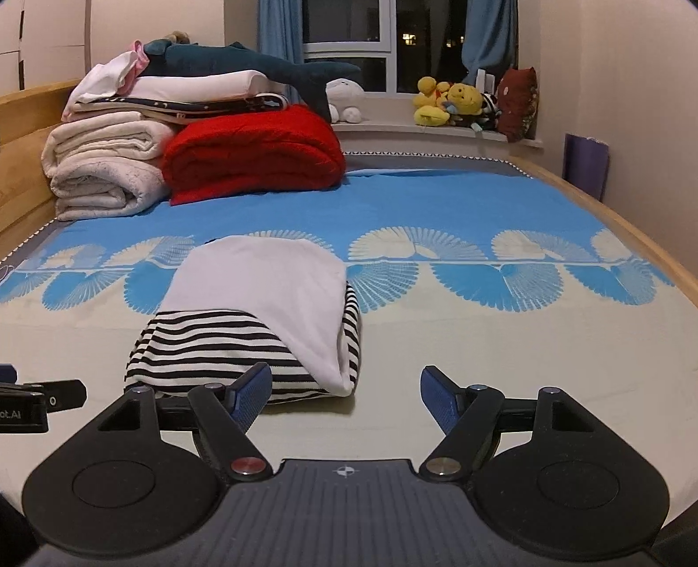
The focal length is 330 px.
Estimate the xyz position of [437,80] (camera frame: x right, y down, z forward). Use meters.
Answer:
(0.590, -1.351, 1.851)

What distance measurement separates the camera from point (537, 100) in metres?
1.160

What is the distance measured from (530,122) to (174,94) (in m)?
1.453

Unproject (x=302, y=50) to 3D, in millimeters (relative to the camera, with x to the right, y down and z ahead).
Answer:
(-284, -1422, 1644)

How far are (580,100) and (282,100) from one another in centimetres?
132.1

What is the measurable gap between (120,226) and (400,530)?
1073 millimetres

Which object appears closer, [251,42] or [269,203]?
[269,203]

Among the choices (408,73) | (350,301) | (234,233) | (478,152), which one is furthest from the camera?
(408,73)

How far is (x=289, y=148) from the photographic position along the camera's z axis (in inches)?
33.77

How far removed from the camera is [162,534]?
33 millimetres

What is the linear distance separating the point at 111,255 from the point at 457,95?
1.474m

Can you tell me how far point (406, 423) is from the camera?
0.305m

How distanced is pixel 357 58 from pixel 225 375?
2.171 m

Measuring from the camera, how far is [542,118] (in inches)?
47.31

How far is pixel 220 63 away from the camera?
34.92 inches

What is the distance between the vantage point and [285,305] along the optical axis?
14.69 inches

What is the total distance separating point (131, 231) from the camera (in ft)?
2.559

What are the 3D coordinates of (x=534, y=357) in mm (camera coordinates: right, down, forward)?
(243, 95, 377)

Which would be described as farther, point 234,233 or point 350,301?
point 234,233

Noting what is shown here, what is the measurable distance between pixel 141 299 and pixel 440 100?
4.717 ft

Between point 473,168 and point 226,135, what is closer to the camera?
point 226,135

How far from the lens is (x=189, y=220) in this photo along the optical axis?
0.811m

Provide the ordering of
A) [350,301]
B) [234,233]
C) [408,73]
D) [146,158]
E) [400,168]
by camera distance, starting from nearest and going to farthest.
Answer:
1. [350,301]
2. [234,233]
3. [146,158]
4. [400,168]
5. [408,73]
